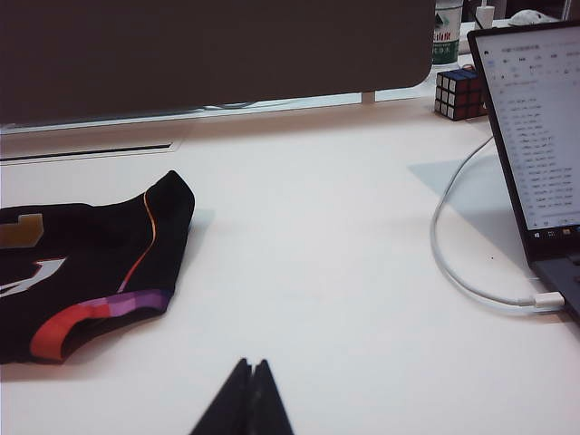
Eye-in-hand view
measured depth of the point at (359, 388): 25.0 cm
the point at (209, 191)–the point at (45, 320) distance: 24.1 cm
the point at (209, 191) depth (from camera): 49.1 cm
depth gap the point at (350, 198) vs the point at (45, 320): 16.4 cm
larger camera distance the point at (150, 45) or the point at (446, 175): The point at (150, 45)
